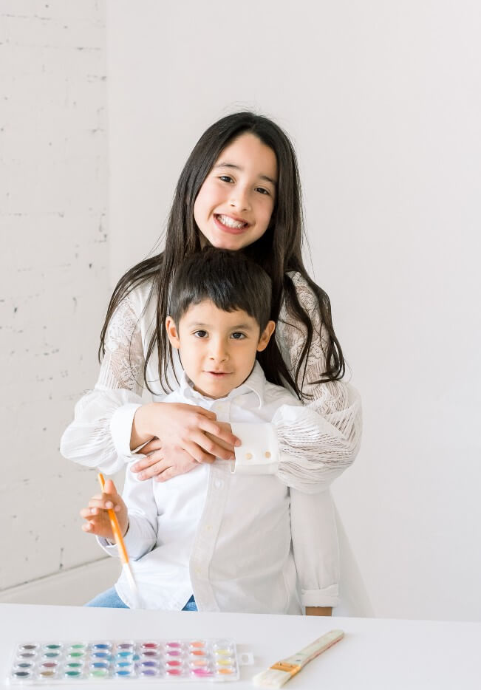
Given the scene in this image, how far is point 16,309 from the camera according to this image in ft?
8.78

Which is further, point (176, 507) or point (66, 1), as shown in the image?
point (66, 1)

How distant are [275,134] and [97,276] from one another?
1.35 metres

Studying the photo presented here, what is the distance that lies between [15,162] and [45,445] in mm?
783

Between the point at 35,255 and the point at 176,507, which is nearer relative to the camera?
the point at 176,507

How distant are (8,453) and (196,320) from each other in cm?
143

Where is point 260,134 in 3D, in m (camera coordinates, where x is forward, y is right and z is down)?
(1.62, 0.03, -0.34)

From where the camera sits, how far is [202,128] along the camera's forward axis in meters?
2.72

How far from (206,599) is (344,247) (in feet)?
4.18

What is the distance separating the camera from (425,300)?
235 centimetres

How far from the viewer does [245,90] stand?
2.61m

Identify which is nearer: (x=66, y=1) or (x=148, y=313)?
(x=148, y=313)

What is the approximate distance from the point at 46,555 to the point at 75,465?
10.6 inches

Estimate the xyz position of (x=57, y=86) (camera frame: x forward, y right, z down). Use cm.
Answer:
(272, -50, -71)

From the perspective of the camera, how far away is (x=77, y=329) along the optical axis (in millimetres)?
2835

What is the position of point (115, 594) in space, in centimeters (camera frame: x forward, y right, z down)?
(151, -19, 38)

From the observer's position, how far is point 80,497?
2909 millimetres

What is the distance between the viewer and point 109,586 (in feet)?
9.91

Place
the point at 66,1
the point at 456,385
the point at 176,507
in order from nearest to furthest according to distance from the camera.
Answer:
the point at 176,507 < the point at 456,385 < the point at 66,1

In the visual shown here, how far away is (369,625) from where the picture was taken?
1117 mm

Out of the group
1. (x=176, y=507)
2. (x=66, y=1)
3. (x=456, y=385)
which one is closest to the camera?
(x=176, y=507)

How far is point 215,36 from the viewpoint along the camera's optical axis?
8.76 feet

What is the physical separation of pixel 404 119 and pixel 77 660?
169 cm
